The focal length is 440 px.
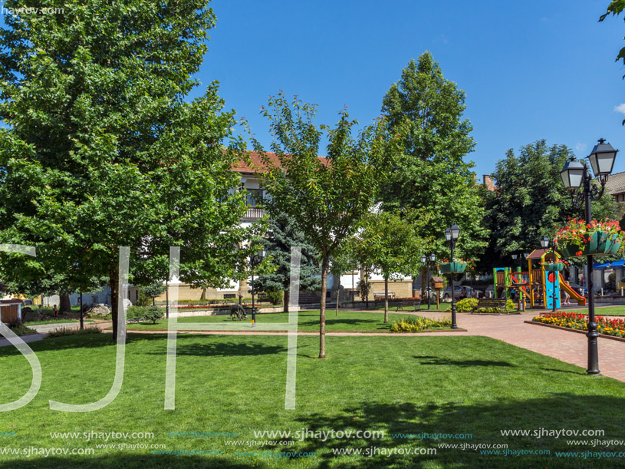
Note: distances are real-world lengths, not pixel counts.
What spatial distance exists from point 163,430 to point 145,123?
1210cm

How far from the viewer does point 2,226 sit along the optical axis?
1481 cm

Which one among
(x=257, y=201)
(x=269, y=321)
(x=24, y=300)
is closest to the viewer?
(x=257, y=201)

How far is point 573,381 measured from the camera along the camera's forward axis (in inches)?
334

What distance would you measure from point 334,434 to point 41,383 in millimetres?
7360

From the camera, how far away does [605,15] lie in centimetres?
472

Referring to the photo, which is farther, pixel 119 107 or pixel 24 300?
pixel 24 300

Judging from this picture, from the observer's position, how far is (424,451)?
5106 mm

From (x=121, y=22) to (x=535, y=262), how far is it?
107ft

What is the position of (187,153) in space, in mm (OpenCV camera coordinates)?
(-4440, -2860, 15614)

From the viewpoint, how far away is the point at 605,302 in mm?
32482

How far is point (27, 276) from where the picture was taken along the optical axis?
14.3 metres

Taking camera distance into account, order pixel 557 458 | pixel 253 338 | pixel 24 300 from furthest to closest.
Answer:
pixel 24 300 → pixel 253 338 → pixel 557 458

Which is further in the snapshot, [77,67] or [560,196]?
[560,196]

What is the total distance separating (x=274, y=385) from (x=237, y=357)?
4.03m

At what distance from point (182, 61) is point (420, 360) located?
14.4m

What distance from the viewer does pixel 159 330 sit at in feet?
71.1

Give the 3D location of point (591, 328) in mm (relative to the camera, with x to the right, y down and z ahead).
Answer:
(5793, 1958, 9303)

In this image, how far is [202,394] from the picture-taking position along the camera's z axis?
8131mm

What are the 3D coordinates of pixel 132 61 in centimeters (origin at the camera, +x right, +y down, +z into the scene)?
(-631, -604, 1535)

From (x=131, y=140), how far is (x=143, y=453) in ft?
43.5

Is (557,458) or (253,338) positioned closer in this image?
(557,458)

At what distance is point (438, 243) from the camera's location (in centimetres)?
3402
